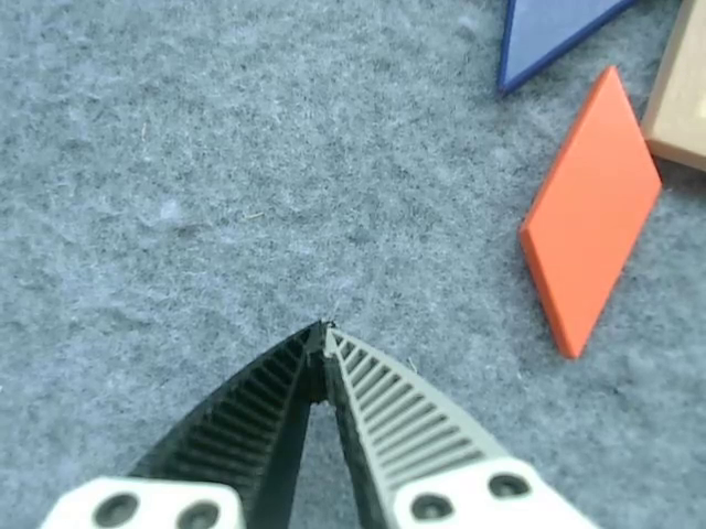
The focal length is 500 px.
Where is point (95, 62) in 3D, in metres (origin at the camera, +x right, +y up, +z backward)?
(-0.074, 0.059, -0.144)

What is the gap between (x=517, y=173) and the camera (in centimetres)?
13.5

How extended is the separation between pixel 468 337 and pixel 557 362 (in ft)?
0.08

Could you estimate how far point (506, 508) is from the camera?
0.227ft

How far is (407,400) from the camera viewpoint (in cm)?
9.6

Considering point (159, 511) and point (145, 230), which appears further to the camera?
point (145, 230)

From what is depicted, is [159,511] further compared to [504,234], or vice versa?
[504,234]

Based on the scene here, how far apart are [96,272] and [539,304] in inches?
4.76

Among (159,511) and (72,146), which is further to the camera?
(72,146)

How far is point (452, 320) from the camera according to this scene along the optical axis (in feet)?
0.43

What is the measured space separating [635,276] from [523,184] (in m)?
0.04

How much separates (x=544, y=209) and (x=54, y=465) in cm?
14.6

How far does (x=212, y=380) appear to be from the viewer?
13.5cm

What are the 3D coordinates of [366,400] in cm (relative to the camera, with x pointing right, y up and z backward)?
(0.3, -2.6, -9.7)

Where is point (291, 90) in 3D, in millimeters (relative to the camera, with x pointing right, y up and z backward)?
(-17, 49, -140)

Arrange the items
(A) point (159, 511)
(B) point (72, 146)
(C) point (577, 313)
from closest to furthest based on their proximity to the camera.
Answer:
(A) point (159, 511)
(C) point (577, 313)
(B) point (72, 146)

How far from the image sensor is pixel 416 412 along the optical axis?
0.09 metres

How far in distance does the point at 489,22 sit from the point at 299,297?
0.09 m

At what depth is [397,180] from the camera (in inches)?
5.37

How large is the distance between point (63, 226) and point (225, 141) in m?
0.05

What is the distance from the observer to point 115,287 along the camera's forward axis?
13.8 centimetres

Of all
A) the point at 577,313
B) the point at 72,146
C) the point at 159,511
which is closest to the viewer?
the point at 159,511

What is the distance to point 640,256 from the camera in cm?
13.1
